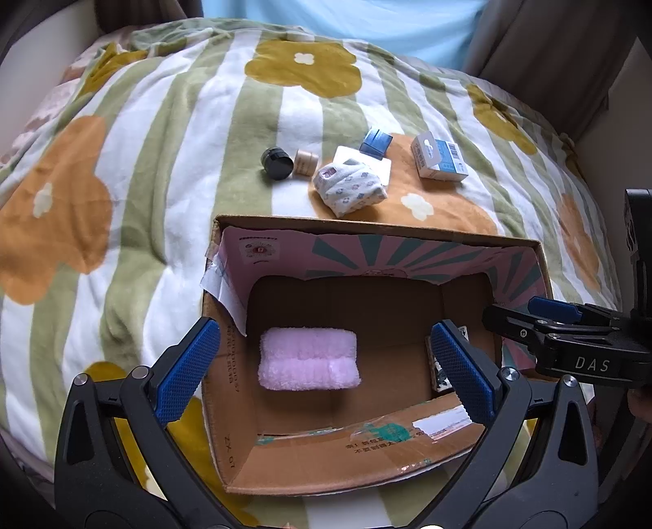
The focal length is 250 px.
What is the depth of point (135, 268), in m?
0.231
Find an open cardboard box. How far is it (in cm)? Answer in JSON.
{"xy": [367, 236], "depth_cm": 17.4}
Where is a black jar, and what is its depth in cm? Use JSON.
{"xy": [277, 163], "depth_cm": 29.8}
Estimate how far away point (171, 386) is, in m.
0.063
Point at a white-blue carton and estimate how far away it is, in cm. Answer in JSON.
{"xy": [438, 159], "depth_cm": 32.3}
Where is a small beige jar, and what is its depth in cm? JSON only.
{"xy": [306, 162], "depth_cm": 31.1}
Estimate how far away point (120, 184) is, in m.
0.235
